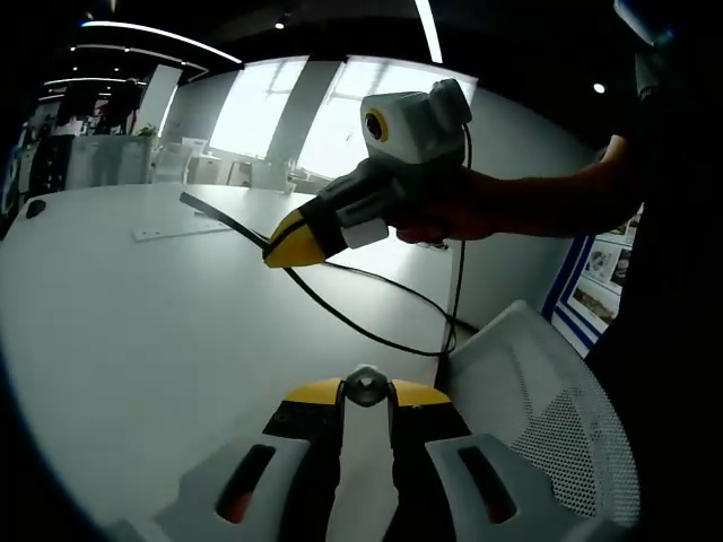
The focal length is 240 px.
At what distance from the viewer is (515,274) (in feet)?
6.950

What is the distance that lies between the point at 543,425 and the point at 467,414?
116mm

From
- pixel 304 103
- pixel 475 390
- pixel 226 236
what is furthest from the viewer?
pixel 304 103

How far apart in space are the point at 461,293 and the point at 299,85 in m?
3.617

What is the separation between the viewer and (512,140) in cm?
182.1

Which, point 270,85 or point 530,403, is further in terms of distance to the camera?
point 270,85

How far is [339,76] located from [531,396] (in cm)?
367.1

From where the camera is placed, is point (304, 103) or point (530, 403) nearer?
point (530, 403)

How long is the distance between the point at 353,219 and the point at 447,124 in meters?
0.097

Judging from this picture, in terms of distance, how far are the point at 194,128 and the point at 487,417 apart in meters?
6.240

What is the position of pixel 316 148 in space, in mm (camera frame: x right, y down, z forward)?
(-638, -1637, 2798)

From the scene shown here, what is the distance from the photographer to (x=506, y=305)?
7.250 feet

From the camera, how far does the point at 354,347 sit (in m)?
0.332

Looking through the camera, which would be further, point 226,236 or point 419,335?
point 226,236

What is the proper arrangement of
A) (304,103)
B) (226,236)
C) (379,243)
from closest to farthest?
(226,236) → (379,243) → (304,103)

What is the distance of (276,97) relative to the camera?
2.836 m

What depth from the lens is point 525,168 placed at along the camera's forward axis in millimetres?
1832

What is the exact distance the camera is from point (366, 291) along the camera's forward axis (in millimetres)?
526

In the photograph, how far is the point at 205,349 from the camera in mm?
213

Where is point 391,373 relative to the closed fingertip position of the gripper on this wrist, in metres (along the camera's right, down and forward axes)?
(0.032, 0.079, 0.190)

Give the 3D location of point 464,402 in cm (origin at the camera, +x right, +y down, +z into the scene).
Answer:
(13.7, 17.8, 27.3)

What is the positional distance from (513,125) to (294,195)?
2.266 metres

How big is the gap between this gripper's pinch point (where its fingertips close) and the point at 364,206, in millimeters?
123

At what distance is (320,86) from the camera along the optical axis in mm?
2538

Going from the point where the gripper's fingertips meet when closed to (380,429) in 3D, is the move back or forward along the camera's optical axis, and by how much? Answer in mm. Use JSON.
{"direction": "forward", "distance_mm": 96}

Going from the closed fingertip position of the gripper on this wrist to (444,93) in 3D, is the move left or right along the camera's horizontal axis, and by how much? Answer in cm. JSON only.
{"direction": "right", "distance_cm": 4.9}

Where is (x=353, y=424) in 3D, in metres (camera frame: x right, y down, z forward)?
(-0.013, 0.154, 0.209)
